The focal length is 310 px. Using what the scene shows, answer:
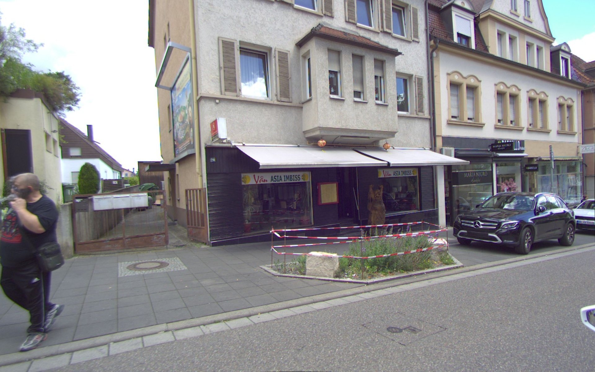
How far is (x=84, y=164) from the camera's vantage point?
108ft

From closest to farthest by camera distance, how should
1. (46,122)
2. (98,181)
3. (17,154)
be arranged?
1. (17,154)
2. (46,122)
3. (98,181)

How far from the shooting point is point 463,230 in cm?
854

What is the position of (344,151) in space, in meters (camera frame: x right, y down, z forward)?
(1.44, -1.14, 9.80)

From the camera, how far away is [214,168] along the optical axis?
27.6 ft

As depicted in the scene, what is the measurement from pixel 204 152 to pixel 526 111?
64.3 feet

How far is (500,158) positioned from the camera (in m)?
16.8

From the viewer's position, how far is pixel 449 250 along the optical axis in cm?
833

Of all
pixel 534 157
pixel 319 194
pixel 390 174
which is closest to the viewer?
pixel 319 194

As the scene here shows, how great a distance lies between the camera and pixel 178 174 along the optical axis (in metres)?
12.0

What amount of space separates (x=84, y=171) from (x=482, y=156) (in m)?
36.3

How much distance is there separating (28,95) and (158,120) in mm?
5401

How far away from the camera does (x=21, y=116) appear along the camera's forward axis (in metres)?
13.7

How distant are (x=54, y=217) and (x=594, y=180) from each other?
107 ft

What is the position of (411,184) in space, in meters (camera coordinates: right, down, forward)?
(4.84, -0.14, 13.19)

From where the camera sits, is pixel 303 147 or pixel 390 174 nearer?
pixel 303 147

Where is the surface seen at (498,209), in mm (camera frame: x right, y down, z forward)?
(5791, 597, 8882)

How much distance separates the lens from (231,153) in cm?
865

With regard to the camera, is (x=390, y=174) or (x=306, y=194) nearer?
(x=306, y=194)

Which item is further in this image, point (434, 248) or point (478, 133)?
point (478, 133)

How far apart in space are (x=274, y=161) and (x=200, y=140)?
100 inches

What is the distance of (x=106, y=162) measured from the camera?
117 ft

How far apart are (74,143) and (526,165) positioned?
4157 cm
